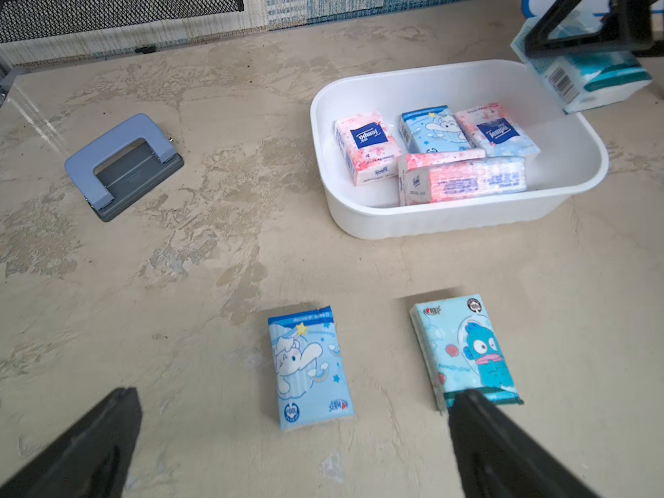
Operator: Spin the picture a full turn in its own plane. Which side of the grey-blue plastic hole punch is the tissue pack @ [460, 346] on then, right or left?
[A] right
[B] left
Robot: A
Operator: A list of the two items meant to run from left to right was accidentally written right to left. Which item heads that mistaken list, the tissue pack or the grey-blue plastic hole punch?
[A] the tissue pack
[B] the grey-blue plastic hole punch
Robot: A
Operator: For which would a laser rangefinder at the camera measure a shorter light flight time: the tissue pack or the grey-blue plastic hole punch?
[A] the grey-blue plastic hole punch
[B] the tissue pack
Robot: B
Operator: Drag the white storage box @ [567, 169] horizontally toward the nearest side edge of the frame. Which of its sides is at the back, right or left?
[A] right
[B] left
Robot: B
Operator: If the white storage box @ [567, 169] were pushed directly toward the centre of the photo, which way would it move in the image, right or left?
[A] right
[B] left
Robot: B
